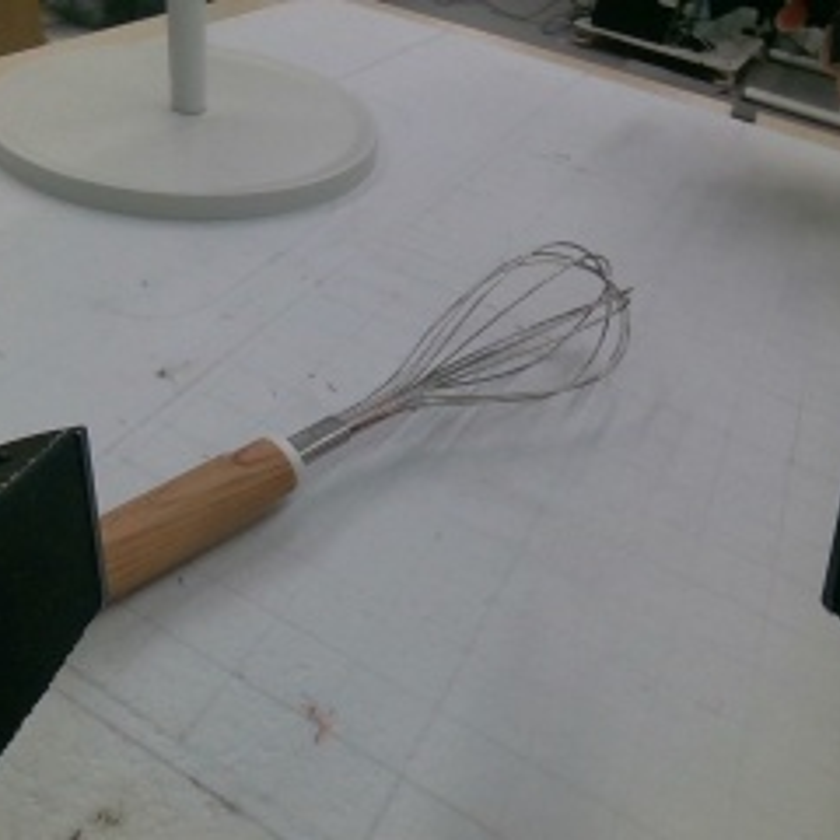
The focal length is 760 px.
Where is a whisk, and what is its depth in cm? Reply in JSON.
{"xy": [526, 341], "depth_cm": 31.5}
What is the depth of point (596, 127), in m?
0.523
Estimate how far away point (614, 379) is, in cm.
30.5
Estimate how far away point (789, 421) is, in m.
0.301
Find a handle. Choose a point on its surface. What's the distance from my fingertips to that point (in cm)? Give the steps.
Where the fingertips would meet: at (453, 470), depth ≈ 11.4 cm
Handle: at (222, 498), depth ≈ 20.4 cm
Ahead = object depth - fingertip depth = 20.4 - 11.4 = 9.0 cm
Right of the fingertips ≈ -5.4 cm
Down from the fingertips ≈ 1.4 cm
Total distance = √(ahead² + right² + down²) = √(9.0² + (-5.4)² + 1.4²) = 10.6 cm
